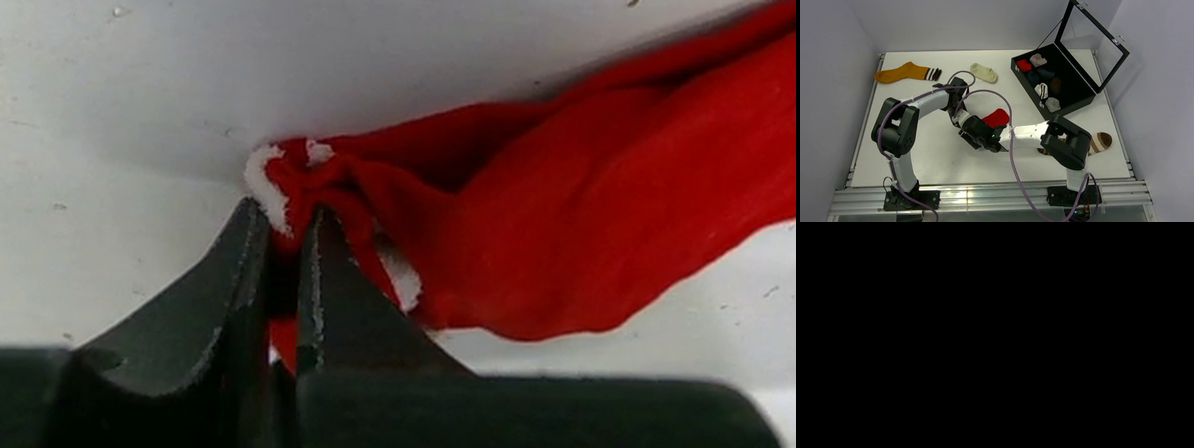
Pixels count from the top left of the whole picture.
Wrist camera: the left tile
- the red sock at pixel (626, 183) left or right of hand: Right.
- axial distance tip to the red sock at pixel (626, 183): 1.3cm.
